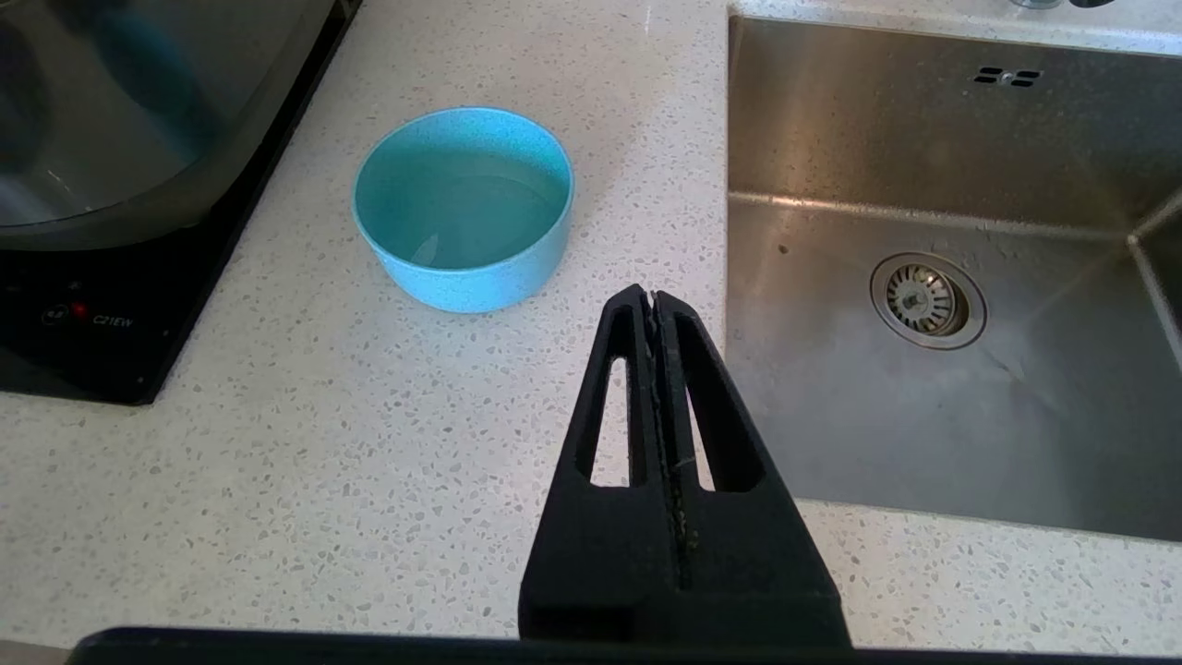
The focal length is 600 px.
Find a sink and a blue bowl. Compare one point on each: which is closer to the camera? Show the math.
Sink: at (934, 278), depth: about 49.7 cm
Blue bowl: at (462, 209), depth: about 33.9 cm
Comparison: 33.9 < 49.7
Closer to the camera: blue bowl
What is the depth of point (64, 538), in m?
0.260
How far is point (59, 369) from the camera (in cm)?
29.7
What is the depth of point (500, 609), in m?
0.246
